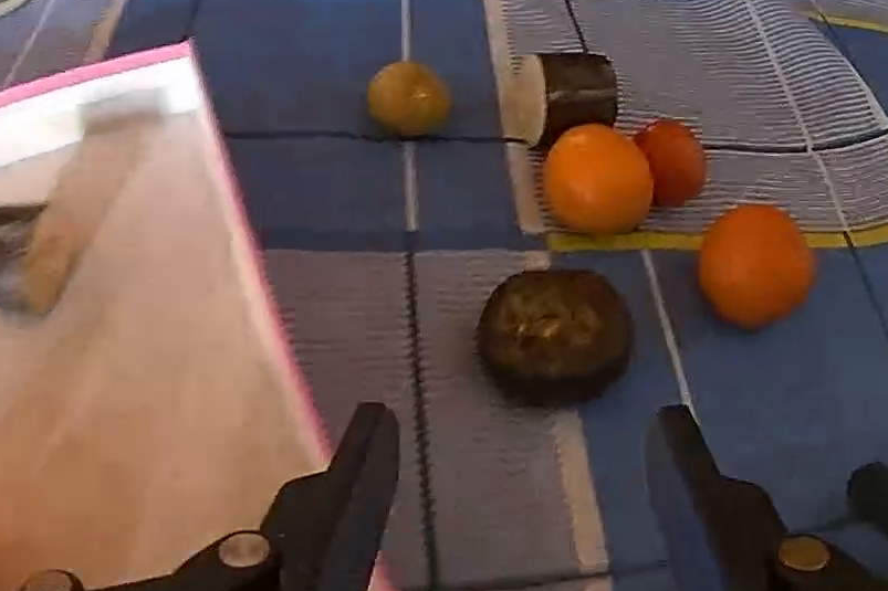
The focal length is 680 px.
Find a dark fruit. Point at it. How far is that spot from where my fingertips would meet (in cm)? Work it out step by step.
Where the fingertips would meet: at (518, 418), depth ≈ 13.1 cm
Dark fruit: at (554, 337), depth ≈ 18.0 cm
Forward = object depth − fingertip depth = 18.0 − 13.1 = 4.9 cm
Right of the fingertips ≈ 0.9 cm
Down from the fingertips ≈ -0.9 cm
Distance = √(forward² + right² + down²) = √(4.9² + 0.9² + (-0.9)²) = 5.1 cm
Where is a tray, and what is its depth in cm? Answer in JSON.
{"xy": [138, 301], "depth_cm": 17.8}
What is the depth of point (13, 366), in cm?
15.6
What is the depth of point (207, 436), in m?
0.160
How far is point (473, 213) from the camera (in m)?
0.227
